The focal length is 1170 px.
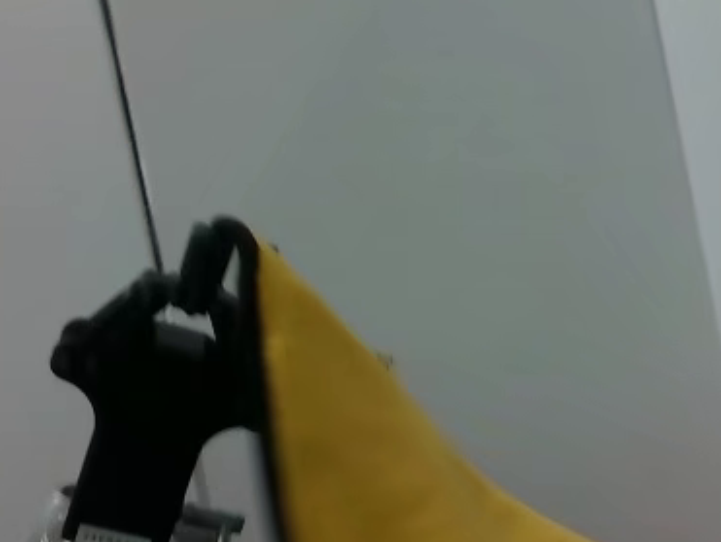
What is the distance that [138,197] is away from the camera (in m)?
0.787

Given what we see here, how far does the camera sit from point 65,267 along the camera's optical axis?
30.56 inches

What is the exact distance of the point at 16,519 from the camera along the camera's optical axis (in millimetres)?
757

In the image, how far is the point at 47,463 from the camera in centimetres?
76.2

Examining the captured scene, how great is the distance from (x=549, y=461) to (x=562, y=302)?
0.112 meters

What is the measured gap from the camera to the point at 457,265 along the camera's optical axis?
0.814m

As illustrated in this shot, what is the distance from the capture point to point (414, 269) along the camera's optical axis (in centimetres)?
80.9

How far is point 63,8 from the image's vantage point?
79.1 centimetres

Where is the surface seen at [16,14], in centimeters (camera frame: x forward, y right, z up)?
(78.7, -21.9, 16.4)

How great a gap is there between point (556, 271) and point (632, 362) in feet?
0.280

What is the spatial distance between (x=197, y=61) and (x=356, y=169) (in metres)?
0.127

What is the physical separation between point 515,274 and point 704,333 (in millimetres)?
148

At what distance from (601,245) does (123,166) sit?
0.333m

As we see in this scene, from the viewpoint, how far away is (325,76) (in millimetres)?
815

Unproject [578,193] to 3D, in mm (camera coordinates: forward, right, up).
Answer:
(835, 156, 56)

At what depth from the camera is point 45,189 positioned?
77.9cm

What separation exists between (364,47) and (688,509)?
1.306ft

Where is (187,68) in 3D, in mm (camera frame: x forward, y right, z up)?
(800, -114, 134)
